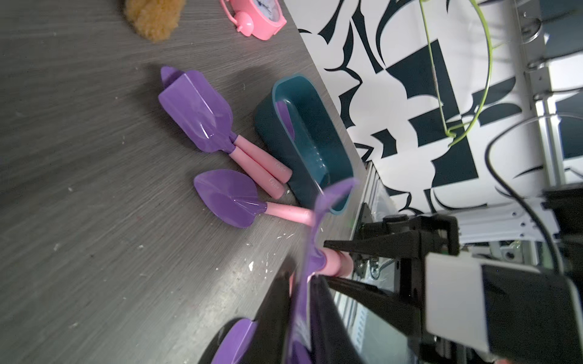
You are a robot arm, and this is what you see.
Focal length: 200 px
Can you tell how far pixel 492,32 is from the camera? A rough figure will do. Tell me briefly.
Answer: Relative to the camera, pixel 492,32 sits at a depth of 19 inches.
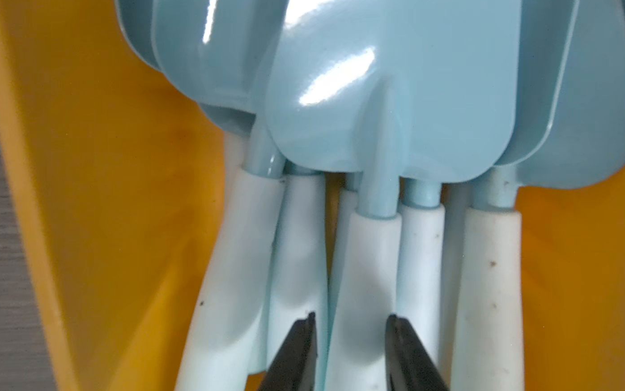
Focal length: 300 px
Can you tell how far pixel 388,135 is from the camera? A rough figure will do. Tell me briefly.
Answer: Relative to the camera, pixel 388,135 sits at a depth of 3 inches.
